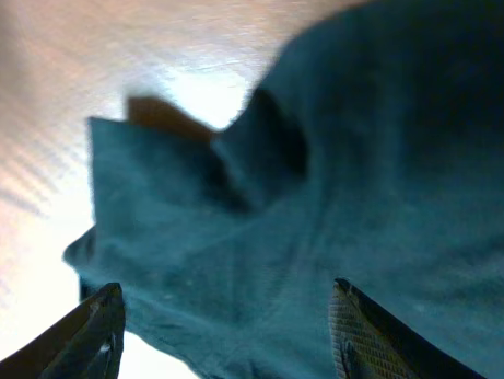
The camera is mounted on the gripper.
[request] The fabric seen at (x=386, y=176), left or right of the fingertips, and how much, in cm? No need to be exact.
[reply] My estimate is 6 centimeters to the right.
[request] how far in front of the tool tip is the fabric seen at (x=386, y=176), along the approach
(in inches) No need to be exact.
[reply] That'd be 2 inches.
